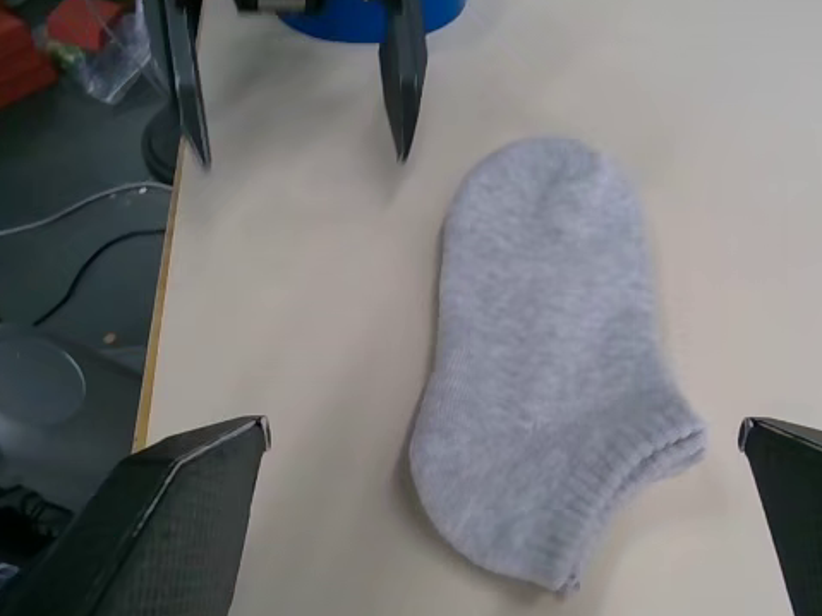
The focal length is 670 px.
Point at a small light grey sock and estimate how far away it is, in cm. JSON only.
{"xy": [556, 410], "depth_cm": 20.7}
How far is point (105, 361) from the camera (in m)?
0.420
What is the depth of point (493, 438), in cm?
20.3
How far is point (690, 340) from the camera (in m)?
0.227
